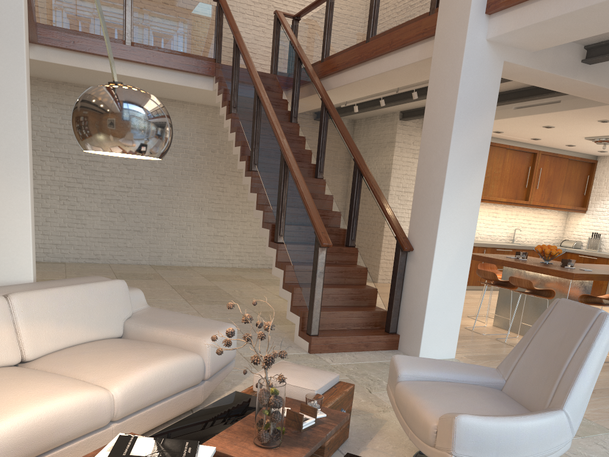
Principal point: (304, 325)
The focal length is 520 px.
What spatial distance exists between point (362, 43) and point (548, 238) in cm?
699

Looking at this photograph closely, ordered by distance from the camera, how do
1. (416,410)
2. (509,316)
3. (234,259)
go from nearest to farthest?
(416,410) → (509,316) → (234,259)

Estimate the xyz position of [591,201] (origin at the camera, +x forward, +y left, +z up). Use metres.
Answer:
(10.81, -5.98, 2.58)

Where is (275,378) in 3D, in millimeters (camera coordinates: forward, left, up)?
(2006, 112, -207)

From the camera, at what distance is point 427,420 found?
8.43 ft

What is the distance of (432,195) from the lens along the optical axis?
4.78 meters

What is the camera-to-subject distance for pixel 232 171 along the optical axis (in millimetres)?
9623

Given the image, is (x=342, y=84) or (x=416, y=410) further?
(x=342, y=84)

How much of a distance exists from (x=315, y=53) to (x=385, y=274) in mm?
3984

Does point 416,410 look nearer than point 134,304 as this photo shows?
Yes

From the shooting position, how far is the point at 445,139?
4.61 m

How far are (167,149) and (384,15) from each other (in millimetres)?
5203

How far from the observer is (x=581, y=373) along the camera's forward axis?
2562 millimetres

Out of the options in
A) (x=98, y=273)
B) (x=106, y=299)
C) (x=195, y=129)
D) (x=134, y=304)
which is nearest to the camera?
(x=106, y=299)

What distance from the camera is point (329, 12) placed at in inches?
275

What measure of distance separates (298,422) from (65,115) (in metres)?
8.03

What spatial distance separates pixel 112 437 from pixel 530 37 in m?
4.39

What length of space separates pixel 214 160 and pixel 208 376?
699 centimetres

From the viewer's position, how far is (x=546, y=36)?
13.8 feet

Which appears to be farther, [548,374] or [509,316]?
[509,316]

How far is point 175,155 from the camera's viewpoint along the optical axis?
914 cm

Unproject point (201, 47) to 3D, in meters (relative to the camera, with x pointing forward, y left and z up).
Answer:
(7.57, 1.50, 4.05)

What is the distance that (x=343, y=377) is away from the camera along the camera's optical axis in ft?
14.2
